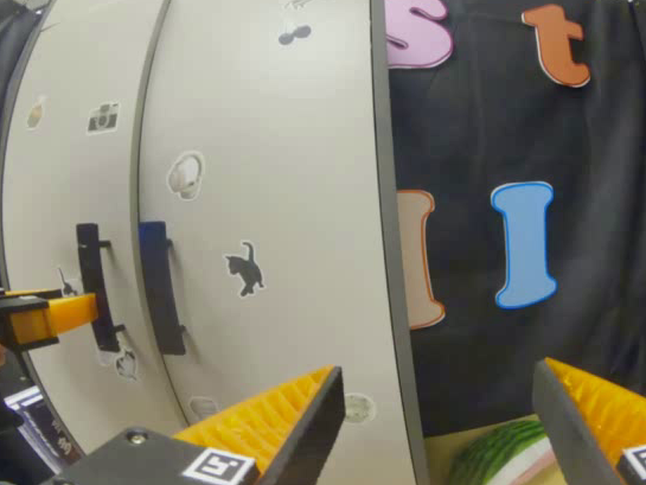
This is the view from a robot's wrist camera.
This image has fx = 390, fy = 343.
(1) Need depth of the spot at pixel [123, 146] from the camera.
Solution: ~35.1cm
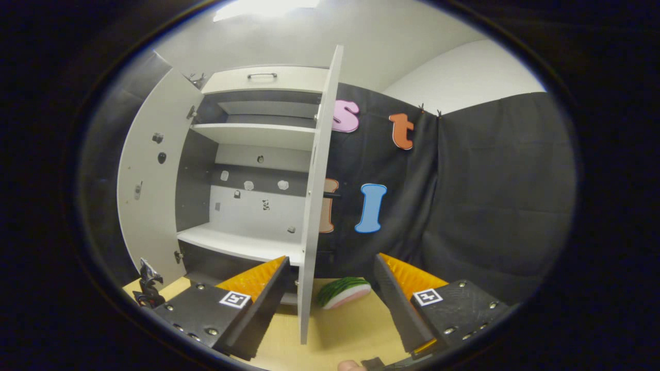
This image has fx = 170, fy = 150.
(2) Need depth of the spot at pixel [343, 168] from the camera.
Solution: ~78.6cm
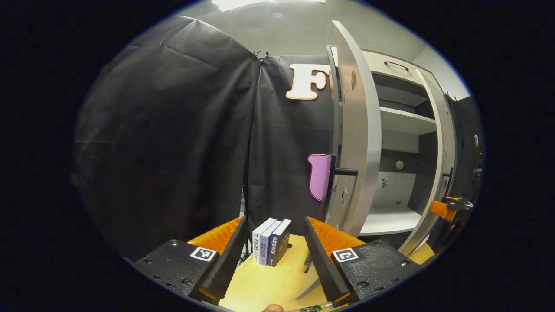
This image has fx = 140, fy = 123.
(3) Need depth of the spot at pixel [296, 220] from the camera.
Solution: ~74.0cm
